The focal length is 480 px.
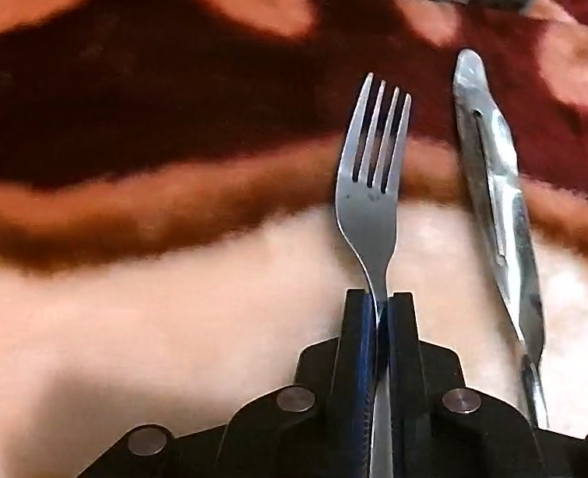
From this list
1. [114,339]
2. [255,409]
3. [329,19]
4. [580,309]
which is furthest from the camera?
[329,19]

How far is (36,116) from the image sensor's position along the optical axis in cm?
13.2

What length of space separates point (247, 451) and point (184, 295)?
0.197ft

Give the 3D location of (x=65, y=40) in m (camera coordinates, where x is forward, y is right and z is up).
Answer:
(0.142, -0.082, 0.063)

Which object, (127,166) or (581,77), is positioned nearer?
(127,166)

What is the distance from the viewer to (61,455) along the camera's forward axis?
0.105m

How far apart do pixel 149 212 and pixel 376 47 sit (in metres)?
0.100

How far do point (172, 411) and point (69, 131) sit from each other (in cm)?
8.5

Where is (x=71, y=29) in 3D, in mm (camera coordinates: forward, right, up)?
(144, -81, 68)

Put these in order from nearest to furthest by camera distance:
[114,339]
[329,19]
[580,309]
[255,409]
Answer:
[255,409] < [114,339] < [580,309] < [329,19]

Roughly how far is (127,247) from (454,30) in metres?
0.151

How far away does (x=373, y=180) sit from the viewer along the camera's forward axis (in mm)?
142

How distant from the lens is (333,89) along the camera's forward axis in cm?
15.4

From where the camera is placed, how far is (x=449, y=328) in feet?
0.435

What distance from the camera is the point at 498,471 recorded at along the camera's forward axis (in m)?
0.062

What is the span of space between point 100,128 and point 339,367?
3.89 inches

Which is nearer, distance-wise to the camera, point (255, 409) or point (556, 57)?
point (255, 409)

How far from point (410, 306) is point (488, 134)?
7.7 centimetres

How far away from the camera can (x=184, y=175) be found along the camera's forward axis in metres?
0.135

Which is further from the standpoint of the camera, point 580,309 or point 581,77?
point 581,77

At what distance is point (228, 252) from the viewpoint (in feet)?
0.429

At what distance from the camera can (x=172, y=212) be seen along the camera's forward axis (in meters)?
0.132

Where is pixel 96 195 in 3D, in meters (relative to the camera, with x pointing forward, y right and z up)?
(0.129, -0.057, 0.011)
